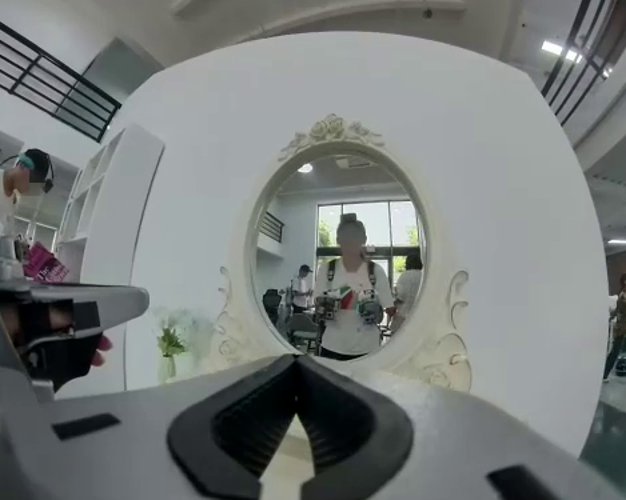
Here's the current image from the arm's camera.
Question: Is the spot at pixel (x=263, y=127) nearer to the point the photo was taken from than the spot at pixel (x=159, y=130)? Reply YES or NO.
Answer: YES

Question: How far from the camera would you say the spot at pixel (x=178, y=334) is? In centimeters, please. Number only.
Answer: 46.5

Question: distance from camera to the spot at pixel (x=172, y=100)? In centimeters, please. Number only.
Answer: 112.0

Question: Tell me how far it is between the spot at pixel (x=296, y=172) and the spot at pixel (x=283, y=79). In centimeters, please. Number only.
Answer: 51.6

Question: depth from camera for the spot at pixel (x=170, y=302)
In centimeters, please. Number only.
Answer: 60.0

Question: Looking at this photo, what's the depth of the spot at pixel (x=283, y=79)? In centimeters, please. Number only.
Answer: 71.7

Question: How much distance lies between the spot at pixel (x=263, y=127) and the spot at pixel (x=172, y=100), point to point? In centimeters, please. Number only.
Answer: 120.9

